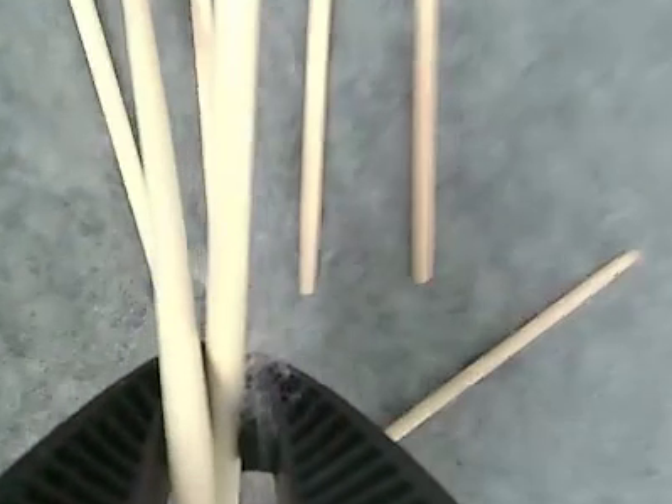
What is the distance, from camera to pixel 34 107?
0.627 ft

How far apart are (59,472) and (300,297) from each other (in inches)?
5.59

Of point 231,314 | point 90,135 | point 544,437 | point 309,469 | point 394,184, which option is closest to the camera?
point 309,469

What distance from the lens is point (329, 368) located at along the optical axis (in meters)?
0.245

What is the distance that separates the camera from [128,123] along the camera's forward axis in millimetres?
198

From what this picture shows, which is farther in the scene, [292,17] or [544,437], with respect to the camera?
[544,437]

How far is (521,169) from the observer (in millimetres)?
249

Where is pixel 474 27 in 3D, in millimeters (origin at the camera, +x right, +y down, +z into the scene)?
(41, -66, 228)

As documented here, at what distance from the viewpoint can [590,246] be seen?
268 millimetres

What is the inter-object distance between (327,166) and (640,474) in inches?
7.35

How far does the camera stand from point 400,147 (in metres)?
0.231

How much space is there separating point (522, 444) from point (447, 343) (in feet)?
0.183

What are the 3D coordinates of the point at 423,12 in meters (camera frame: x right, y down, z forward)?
(0.025, -0.069, 0.220)

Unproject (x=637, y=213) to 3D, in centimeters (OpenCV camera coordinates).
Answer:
(10.4, -1.3, 27.1)

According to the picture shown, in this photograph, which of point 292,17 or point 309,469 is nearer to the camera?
point 309,469

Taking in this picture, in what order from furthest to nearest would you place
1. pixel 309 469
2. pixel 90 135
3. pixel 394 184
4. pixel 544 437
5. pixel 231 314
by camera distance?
1. pixel 544 437
2. pixel 394 184
3. pixel 90 135
4. pixel 231 314
5. pixel 309 469

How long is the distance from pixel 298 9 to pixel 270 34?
0.011 metres

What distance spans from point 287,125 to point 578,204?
107 millimetres

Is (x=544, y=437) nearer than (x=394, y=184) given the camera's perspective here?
No

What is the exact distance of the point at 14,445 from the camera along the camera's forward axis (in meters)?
0.215

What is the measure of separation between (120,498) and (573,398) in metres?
0.223

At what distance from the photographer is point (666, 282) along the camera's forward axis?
0.285 metres

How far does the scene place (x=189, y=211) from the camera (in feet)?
0.696
